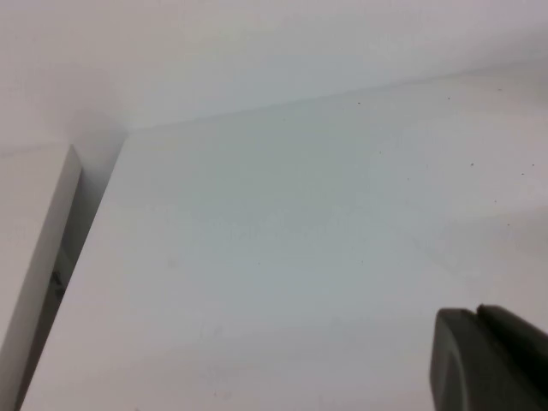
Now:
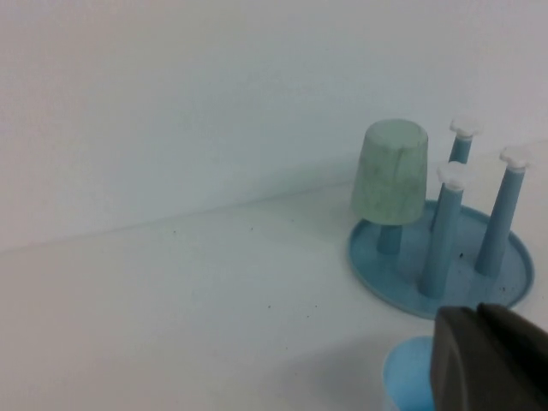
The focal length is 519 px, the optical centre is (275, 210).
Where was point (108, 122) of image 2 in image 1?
out of view
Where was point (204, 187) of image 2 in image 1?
[397, 43]
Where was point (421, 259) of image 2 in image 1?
out of view
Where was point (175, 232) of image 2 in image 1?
[362, 95]
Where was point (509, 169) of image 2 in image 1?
out of view
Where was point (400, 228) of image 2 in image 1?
out of view
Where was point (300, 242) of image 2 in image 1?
[512, 102]
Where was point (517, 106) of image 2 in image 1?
out of view
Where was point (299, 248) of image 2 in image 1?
[510, 107]
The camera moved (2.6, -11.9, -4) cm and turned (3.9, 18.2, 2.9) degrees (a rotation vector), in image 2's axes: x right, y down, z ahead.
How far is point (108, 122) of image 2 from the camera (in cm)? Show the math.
In image 1: out of view, so can't triangulate
Estimated depth ≈ 55.9 cm
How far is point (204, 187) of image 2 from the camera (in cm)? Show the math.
In image 1: (397, 43)
Lens distortion: small
Without the rotation = (397, 43) rotated by (-3.9, -18.2, -2.9) degrees = (222, 83)
Parallax in y = 83 - 187 = -104 px
Pixels from centre = 83 - 210 = -127 px
Depth = (focal length × move down - pixels from centre × move ahead) / parallax = (519 × (-11.9) - (-127) × (-4)) / (-104) = (-6176.1 - 508) / (-104) = -6684.1 / (-104) = 64.3 cm
